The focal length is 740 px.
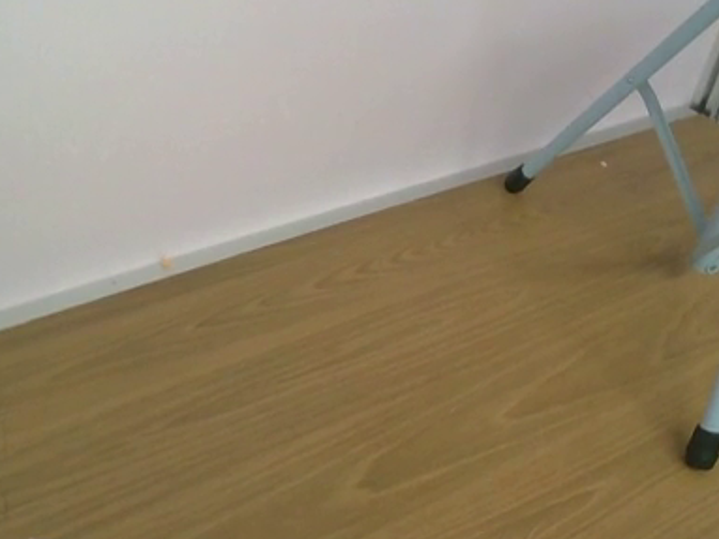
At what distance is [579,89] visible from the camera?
0.725 meters

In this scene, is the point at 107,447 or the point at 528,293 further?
the point at 528,293

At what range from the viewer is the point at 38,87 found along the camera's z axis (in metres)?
0.458

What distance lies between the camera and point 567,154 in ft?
2.352

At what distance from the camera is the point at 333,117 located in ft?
1.928

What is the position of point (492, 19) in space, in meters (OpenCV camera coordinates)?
(0.110, -0.204, 0.617)

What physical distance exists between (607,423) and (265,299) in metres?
0.253

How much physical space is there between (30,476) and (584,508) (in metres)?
0.322

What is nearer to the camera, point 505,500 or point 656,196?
point 505,500

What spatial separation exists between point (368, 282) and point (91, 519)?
25.7 cm

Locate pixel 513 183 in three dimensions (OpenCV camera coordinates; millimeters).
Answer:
(136, -75, 652)

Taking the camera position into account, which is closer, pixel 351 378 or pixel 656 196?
pixel 351 378

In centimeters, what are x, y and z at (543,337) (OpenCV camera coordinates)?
(13.3, 4.9, 52.7)

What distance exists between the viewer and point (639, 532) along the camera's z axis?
0.409m

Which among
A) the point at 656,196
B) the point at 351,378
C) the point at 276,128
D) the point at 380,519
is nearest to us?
the point at 380,519

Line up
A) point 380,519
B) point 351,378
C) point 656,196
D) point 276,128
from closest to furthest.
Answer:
point 380,519, point 351,378, point 276,128, point 656,196

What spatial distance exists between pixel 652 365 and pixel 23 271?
44.7 centimetres

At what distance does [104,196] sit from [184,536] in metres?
0.247

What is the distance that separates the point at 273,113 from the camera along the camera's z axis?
55.7 centimetres

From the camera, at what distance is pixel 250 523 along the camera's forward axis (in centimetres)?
40.4

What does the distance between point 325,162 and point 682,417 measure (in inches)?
13.12

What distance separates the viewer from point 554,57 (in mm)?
679

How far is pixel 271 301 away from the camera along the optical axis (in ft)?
1.769
